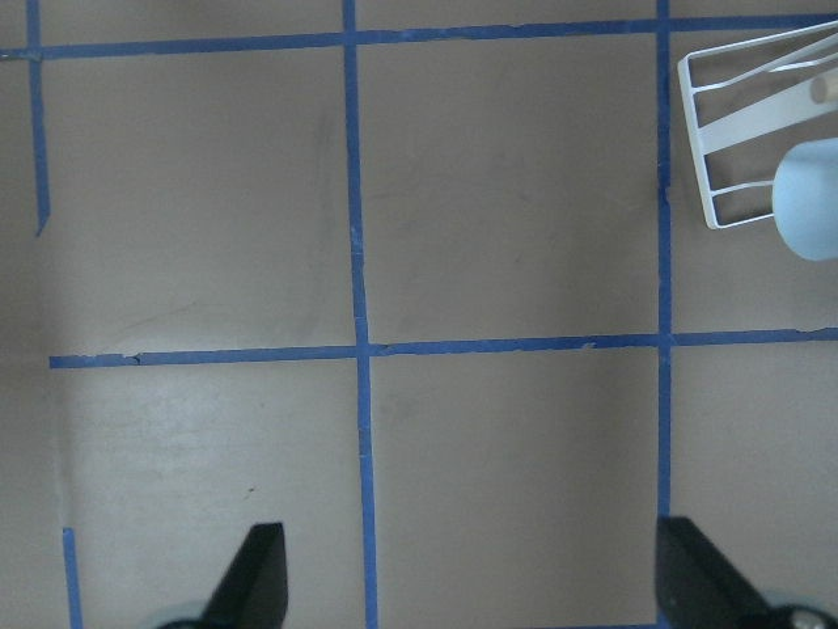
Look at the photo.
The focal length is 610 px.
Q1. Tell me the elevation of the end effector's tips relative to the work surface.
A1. ~0.323 m.

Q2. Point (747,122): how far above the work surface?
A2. ~0.057 m.

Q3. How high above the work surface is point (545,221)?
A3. ~0.000 m.

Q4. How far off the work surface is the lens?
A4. ~0.478 m.

